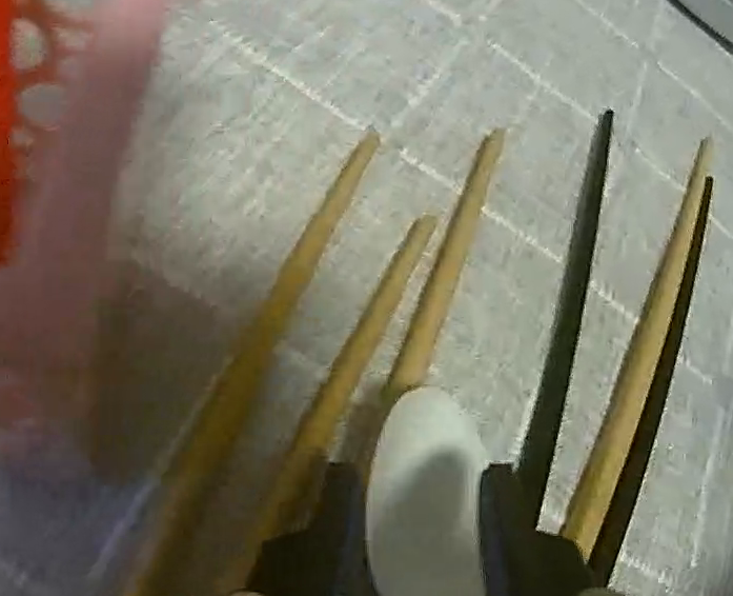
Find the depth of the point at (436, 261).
6.8in

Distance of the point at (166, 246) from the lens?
5.8in

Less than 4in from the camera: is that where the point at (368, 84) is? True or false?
False

